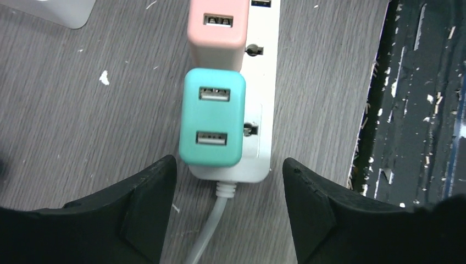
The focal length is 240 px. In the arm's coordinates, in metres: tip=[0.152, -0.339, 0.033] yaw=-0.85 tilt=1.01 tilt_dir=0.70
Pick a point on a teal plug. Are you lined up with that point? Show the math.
Teal plug: at (212, 116)
Spot straight below the gripper: (228, 162)
Gap right in the image ≈ -0.007 m
Gap up in the image ≈ 0.017 m
Image right, in the arm's axes = (cos(yaw), sin(yaw)) = (cos(-0.85), sin(-0.85)) = (0.660, -0.751)
Image up, in the arm's axes = (-sin(yaw), cos(yaw)) = (0.751, 0.660)
Move = gap right · image right + gap up · image up = -0.007 · (0.660, -0.751) + 0.017 · (0.751, 0.660) = (0.008, 0.016) m
Goal = tip + move = (0.152, -0.339) + (0.008, 0.016) = (0.160, -0.323) m
Length of the move = √(0.008² + 0.016²) = 0.018 m
Lined up (within 0.02 m)? 0.018 < 0.02, so yes
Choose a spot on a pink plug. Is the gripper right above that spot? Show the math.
Pink plug: at (215, 30)
Spot straight below the gripper: (228, 162)
Gap right in the image ≈ -0.006 m
Gap up in the image ≈ 0.053 m
Image right, in the arm's axes = (cos(yaw), sin(yaw)) = (cos(-0.85), sin(-0.85)) = (0.660, -0.751)
Image up, in the arm's axes = (-sin(yaw), cos(yaw)) = (0.751, 0.660)
Move = gap right · image right + gap up · image up = -0.006 · (0.660, -0.751) + 0.053 · (0.751, 0.660) = (0.036, 0.039) m
Goal = tip + move = (0.152, -0.339) + (0.036, 0.039) = (0.188, -0.300) m
Length of the move = √(0.036² + 0.039²) = 0.053 m
Lined up (within 0.02 m)? 0.053 ≥ 0.02, so no
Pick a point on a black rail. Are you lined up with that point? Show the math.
Black rail: at (417, 99)
Spot straight below the gripper: (228, 162)
Gap right in the image ≈ 0.144 m
Gap up in the image ≈ 0.047 m
Image right, in the arm's axes = (cos(yaw), sin(yaw)) = (cos(-0.85), sin(-0.85)) = (0.660, -0.751)
Image up, in the arm's axes = (-sin(yaw), cos(yaw)) = (0.751, 0.660)
Move = gap right · image right + gap up · image up = 0.144 · (0.660, -0.751) + 0.047 · (0.751, 0.660) = (0.130, -0.077) m
Goal = tip + move = (0.152, -0.339) + (0.130, -0.077) = (0.282, -0.416) m
Length of the move = √(0.130² + (-0.077)²) = 0.151 m
Lined up (within 0.02 m)? 0.151 ≥ 0.02, so no
